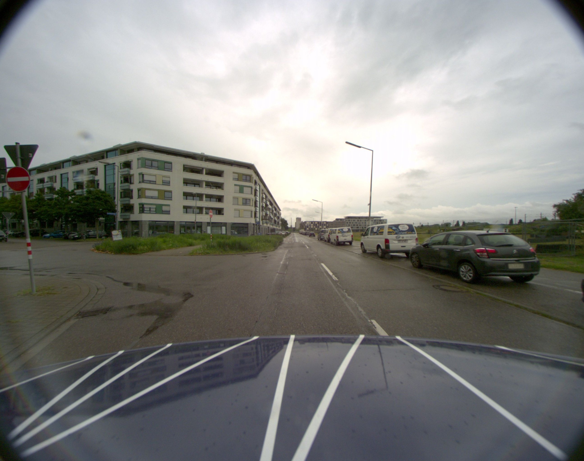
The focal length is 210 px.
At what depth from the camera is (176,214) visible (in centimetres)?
4051

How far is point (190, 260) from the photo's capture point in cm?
1168

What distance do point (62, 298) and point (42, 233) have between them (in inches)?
2263

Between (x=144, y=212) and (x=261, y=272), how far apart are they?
39.5 m

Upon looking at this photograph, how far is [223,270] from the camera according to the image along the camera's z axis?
9000 mm

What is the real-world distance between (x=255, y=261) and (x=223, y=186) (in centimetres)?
3973

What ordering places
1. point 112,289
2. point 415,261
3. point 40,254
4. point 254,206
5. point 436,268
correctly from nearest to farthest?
point 112,289 < point 436,268 < point 415,261 < point 40,254 < point 254,206

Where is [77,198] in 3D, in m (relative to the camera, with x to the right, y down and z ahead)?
(-40.06, -6.31, 38.09)

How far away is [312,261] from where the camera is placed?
1115 centimetres

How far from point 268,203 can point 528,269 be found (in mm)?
71579

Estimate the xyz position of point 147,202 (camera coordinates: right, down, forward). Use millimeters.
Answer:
(-26898, -5556, 37936)

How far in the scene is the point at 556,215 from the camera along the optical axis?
3458 cm

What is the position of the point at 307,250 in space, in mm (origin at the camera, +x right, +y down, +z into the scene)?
(1230, 1510, 17636)

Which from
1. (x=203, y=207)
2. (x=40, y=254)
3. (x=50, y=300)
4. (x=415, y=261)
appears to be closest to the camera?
(x=50, y=300)

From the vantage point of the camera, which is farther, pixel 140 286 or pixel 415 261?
pixel 415 261

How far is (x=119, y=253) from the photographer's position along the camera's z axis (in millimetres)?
13598

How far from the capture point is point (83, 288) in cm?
616

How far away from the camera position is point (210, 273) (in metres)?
8.38

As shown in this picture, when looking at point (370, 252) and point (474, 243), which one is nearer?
point (474, 243)

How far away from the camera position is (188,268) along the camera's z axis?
9.29m

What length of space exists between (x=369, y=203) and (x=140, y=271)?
16.1 metres

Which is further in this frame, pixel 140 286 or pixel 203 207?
pixel 203 207

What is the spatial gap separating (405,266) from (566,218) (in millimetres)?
47047
